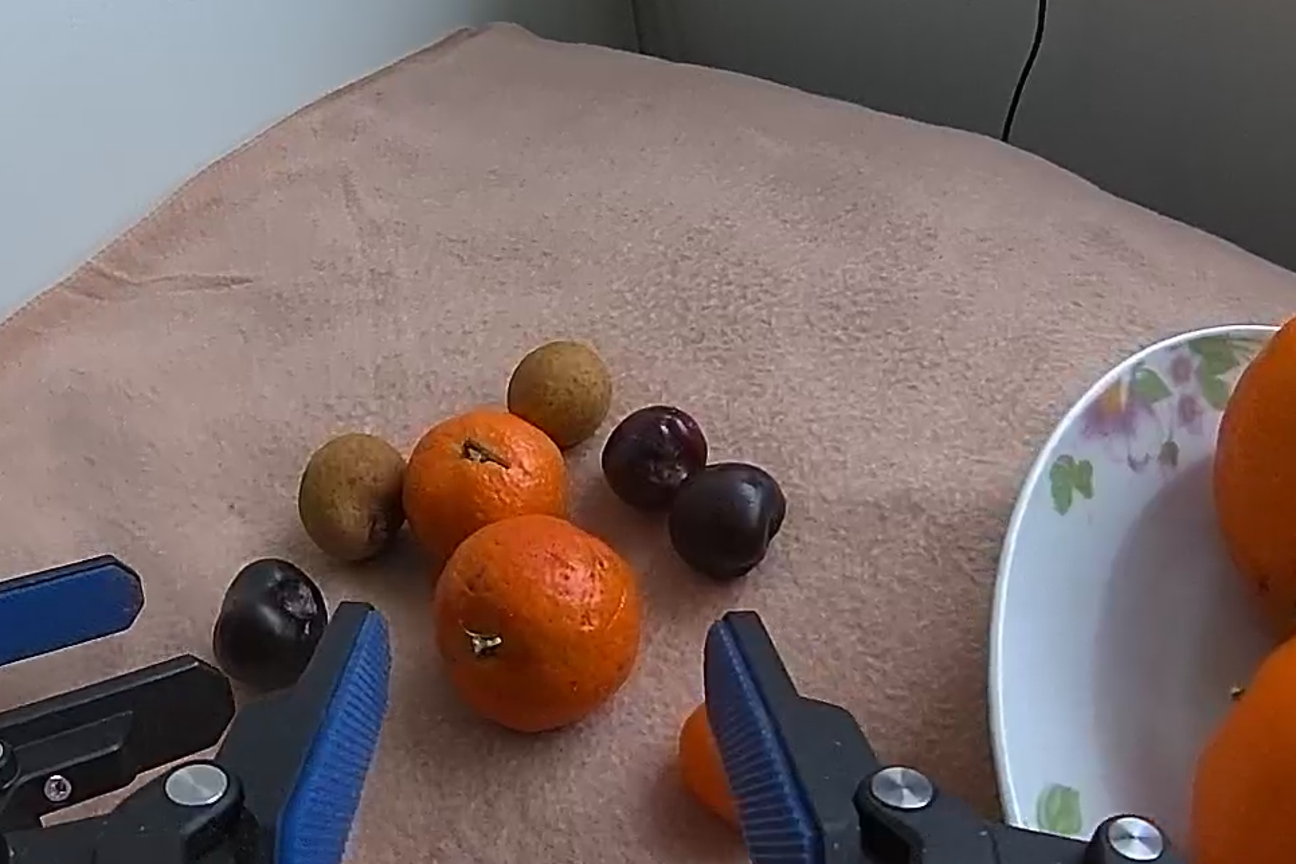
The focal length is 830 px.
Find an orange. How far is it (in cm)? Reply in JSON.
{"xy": [536, 603], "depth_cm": 14.0}
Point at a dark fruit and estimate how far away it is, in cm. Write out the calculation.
Pixel: (656, 452)
Edges: (616, 492), (689, 416)
Apparent span = √((689 - 616)² + (492 - 416)²) = 105 px
Real span ≈ 2.4 cm
Depth = focal length × real span / apparent span = 830 × 2.4 / 105 = 19.0 cm
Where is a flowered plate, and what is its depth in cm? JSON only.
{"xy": [1126, 634], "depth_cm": 12.7}
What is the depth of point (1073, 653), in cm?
12.1
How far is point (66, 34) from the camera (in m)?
0.27
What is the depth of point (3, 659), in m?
0.15
